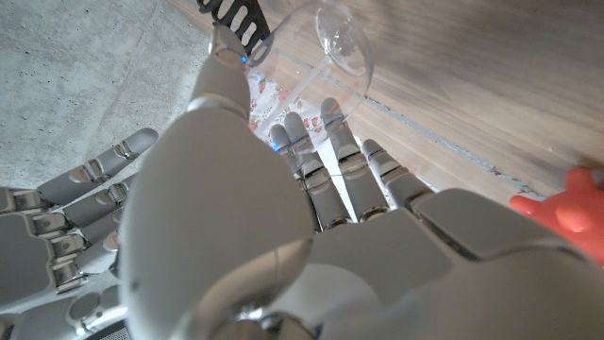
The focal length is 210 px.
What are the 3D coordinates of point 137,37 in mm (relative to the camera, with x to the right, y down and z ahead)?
(-481, -382, 632)

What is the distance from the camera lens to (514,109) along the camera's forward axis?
11.5 cm

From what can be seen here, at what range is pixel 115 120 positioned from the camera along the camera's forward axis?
28.06 inches

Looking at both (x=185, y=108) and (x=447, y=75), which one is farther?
(x=185, y=108)

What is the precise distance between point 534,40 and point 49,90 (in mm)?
920

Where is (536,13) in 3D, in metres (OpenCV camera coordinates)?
(0.082, -0.051, 0.072)

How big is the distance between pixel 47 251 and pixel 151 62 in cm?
73.1

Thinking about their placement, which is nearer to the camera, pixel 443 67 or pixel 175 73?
pixel 443 67

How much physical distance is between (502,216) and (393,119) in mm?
214

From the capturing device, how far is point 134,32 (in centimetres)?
62.0

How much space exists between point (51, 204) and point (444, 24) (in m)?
0.29

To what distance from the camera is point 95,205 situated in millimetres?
179

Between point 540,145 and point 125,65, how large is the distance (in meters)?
0.91

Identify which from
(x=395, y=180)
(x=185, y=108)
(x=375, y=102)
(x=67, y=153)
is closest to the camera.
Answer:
(x=395, y=180)

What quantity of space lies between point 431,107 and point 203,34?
845 mm

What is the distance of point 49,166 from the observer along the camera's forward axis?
0.66 metres

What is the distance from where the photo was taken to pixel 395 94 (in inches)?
7.60

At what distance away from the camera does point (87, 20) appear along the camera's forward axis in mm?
547

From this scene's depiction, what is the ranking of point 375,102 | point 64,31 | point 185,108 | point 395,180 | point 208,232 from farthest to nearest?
point 185,108 → point 64,31 → point 375,102 → point 395,180 → point 208,232

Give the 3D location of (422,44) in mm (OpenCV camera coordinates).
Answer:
(71, -68, 119)

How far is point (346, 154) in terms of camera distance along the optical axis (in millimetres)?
130

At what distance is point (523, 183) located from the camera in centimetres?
18.0

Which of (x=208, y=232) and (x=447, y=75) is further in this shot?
(x=447, y=75)
